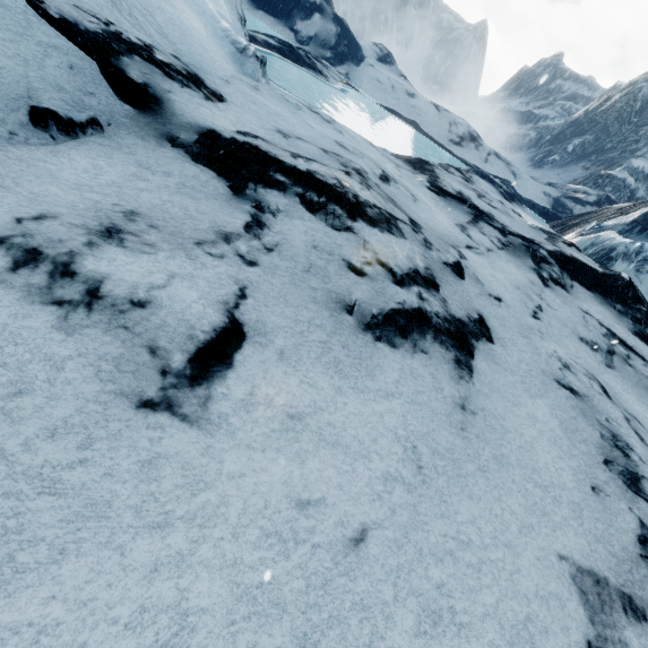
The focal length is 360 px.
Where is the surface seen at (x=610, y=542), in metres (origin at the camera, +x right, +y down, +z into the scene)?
(2.59, 1.97, 3.28)

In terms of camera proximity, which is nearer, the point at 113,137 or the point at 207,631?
the point at 207,631

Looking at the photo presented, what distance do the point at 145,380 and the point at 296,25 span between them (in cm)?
4317

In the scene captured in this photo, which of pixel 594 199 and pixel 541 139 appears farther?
pixel 541 139

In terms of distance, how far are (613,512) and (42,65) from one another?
727cm

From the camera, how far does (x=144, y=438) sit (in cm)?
191

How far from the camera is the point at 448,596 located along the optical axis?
2.19 meters

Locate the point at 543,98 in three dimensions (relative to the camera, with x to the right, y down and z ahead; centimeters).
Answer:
(4708, -4826, 7587)

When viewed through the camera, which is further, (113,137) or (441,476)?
(113,137)

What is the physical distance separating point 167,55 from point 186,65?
1.63ft

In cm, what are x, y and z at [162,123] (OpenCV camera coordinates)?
(-196, -243, 437)

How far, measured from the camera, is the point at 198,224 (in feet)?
11.0

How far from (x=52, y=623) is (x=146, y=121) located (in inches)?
184

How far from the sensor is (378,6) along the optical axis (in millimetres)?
68761

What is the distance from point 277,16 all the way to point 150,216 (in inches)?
1654

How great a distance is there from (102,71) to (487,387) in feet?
19.4

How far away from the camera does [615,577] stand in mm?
2956

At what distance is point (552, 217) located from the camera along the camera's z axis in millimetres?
32219

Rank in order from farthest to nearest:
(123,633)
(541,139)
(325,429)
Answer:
(541,139) > (325,429) > (123,633)

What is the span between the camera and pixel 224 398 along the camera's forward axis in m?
2.29

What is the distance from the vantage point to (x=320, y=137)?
27.8ft

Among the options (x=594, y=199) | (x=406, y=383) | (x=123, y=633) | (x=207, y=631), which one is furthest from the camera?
(x=594, y=199)

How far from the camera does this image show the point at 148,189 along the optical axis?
3.48 metres
